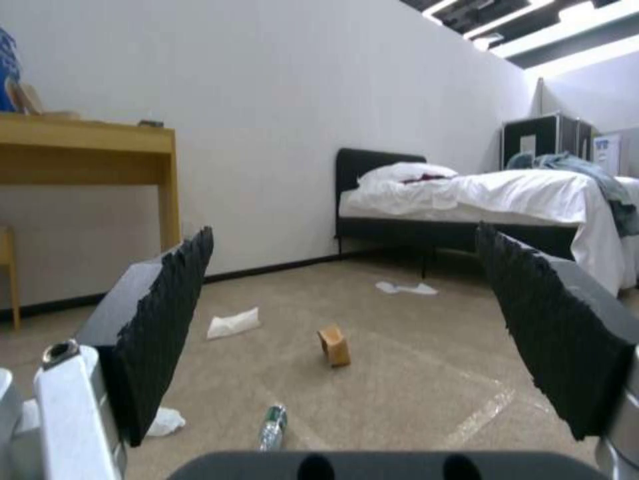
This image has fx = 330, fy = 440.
Figure out whether the spot at pixel (219, 39) or the brown carton is nearer the camera. Write absent for anything that's not in the picture.
=> the brown carton
Between the spot at pixel (104, 111) and the spot at pixel (178, 427), which is nearer the lens?
=> the spot at pixel (178, 427)
Give a pixel on the small bottle, and its distance along the optical axis in meters. Write absent for anything that's not in the picture.
=> (272, 427), 0.8 meters
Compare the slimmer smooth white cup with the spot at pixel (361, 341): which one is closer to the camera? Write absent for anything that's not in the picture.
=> absent
What's the depth of the spot at pixel (245, 305) in this frame?
=> about 1.9 meters
